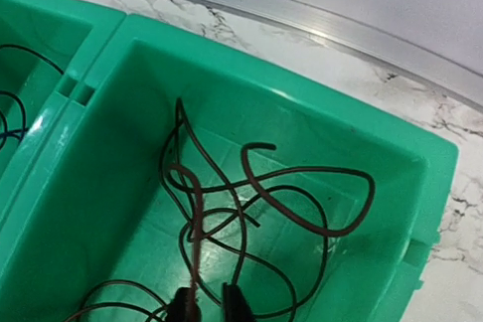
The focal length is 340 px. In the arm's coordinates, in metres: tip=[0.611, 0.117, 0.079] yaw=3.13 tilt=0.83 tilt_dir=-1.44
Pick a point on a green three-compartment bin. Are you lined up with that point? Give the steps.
Green three-compartment bin: at (80, 215)
Where the gripper would land, going straight down: (229, 284)
Offset right in the picture ≈ -0.051 m
Offset up in the picture ≈ 0.028 m
Picture right, in the arm's axes = (cos(yaw), sin(yaw)) = (cos(3.13), sin(3.13)) = (-1.000, 0.012)
Picture up, in the arm's axes = (-sin(yaw), cos(yaw)) = (-0.012, -1.000)
Move = offset right × picture right + offset up × picture up = -0.051 × (-1.000, 0.012) + 0.028 × (-0.012, -1.000) = (0.051, -0.029) m
New position = tip + move = (0.611, 0.117) + (0.051, -0.029) = (0.662, 0.088) m
Length of the move = √(0.051² + (-0.029)²) = 0.059 m
Lined up (within 0.02 m)? 0.059 ≥ 0.02, so no
